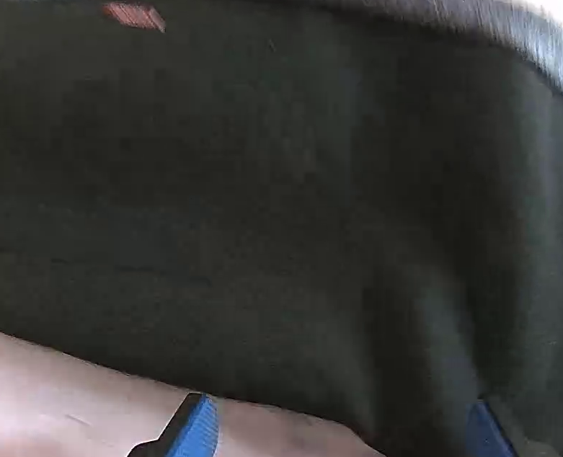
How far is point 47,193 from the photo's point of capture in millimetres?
149

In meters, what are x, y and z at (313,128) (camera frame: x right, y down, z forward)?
(0.011, -0.037, 0.164)

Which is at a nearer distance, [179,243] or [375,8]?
[179,243]

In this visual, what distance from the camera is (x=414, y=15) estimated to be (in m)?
0.177

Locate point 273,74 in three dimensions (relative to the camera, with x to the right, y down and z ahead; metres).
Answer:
(-0.004, -0.060, 0.168)

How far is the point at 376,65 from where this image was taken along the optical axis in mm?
173

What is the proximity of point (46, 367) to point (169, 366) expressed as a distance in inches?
2.19

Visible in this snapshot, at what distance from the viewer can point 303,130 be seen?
16.3cm

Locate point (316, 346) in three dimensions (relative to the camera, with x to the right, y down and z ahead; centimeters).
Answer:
(1.1, 3.8, 14.1)

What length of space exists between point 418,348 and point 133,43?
0.160m

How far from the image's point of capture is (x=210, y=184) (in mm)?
155

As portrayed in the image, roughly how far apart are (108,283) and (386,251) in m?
0.096

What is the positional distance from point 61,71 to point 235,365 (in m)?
0.136

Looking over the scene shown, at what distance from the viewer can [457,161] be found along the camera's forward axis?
15.9 centimetres

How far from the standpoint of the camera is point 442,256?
0.149 meters

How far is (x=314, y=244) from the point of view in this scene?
0.152 metres

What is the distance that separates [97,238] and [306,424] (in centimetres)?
9.8

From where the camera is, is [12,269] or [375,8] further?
[375,8]

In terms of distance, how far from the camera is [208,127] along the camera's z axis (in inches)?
6.28

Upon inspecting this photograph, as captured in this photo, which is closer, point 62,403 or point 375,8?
point 62,403

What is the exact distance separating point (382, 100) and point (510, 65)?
0.067 meters
